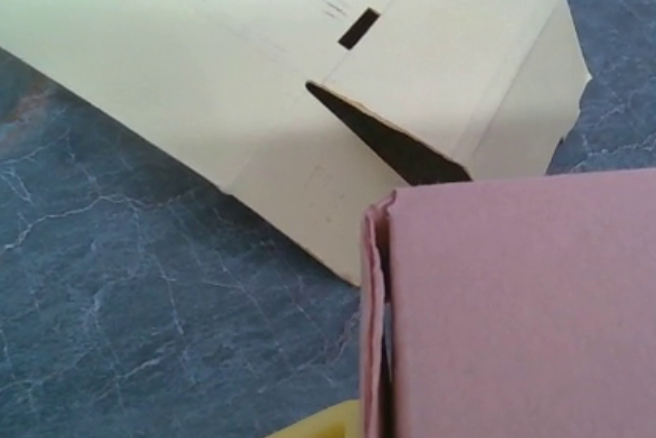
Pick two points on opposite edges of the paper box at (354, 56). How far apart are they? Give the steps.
True size ≈ 18.2 cm
Endpoints: (19, 56), (581, 56)
Size in pixels = 581 - 19 = 562 px
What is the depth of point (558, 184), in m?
0.06
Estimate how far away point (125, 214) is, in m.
0.16
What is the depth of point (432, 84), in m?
0.18
